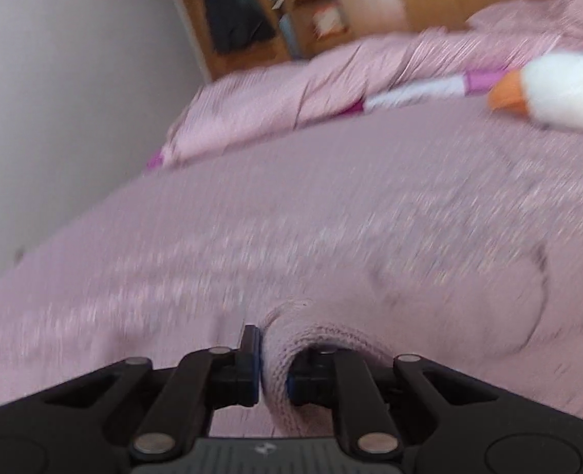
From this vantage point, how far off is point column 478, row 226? About 32.4 centimeters.
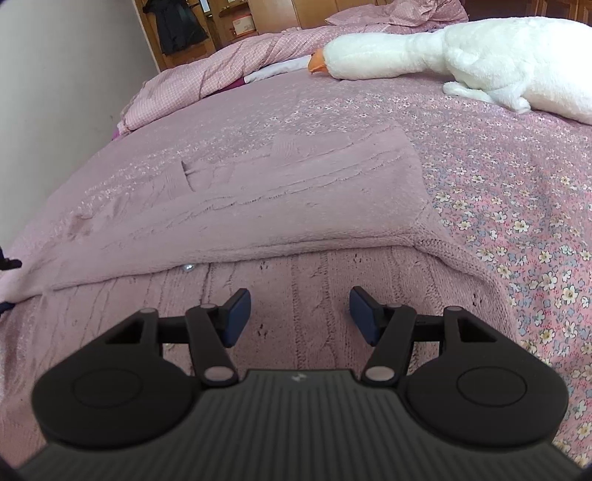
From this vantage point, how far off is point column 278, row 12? About 205.4 centimeters.
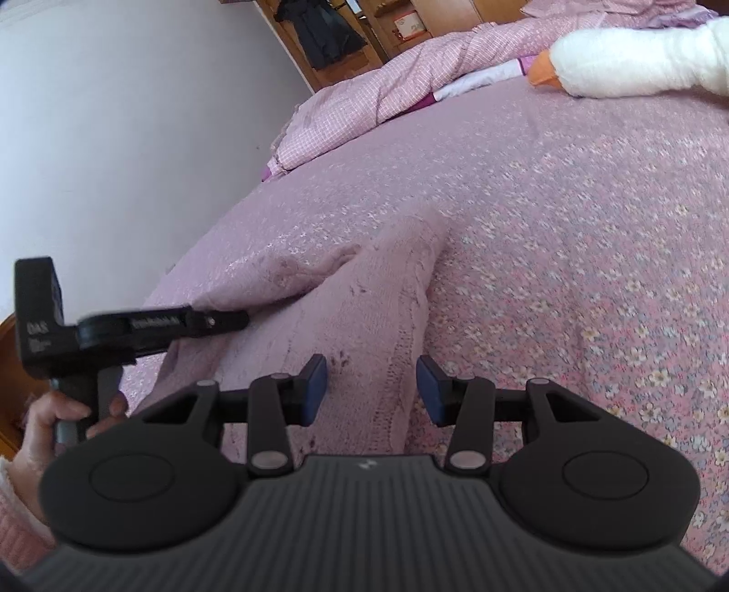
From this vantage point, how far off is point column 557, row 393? About 7.9 centimeters.
